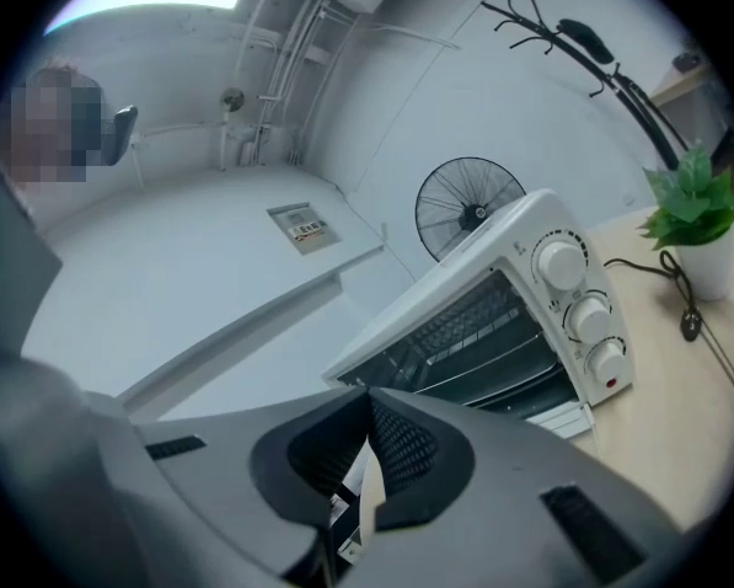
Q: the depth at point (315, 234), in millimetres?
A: 1519 millimetres, roughly.
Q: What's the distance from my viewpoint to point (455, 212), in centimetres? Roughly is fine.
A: 107 centimetres, roughly.
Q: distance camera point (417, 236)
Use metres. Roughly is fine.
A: 1.65 metres from the camera.
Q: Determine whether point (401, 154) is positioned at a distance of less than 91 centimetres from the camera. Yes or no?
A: No
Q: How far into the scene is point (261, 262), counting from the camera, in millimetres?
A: The depth is 1114 millimetres.
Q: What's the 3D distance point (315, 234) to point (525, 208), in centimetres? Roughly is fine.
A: The distance is about 158 centimetres.
